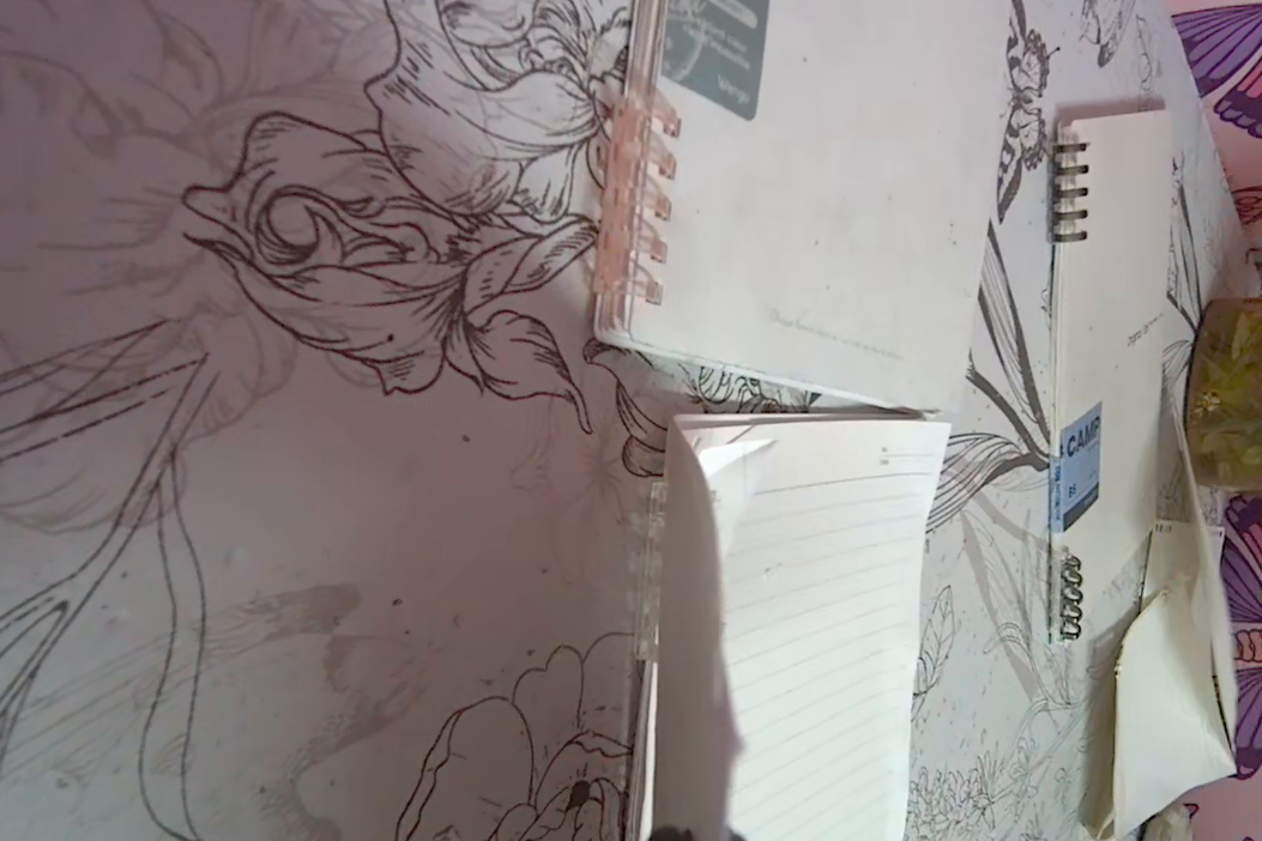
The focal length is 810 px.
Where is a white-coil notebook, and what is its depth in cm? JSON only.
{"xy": [1111, 153], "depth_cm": 42.6}
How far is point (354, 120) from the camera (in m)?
0.15
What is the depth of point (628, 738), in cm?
21.3
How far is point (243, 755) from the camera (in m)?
0.14
